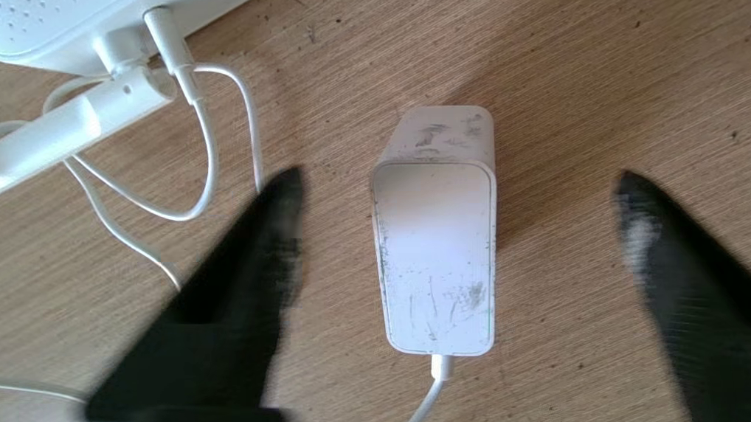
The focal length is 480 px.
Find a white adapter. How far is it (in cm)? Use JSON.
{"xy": [435, 177], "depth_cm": 11.1}
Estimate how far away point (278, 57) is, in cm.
17.0
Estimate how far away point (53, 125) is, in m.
0.160
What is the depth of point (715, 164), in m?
0.162
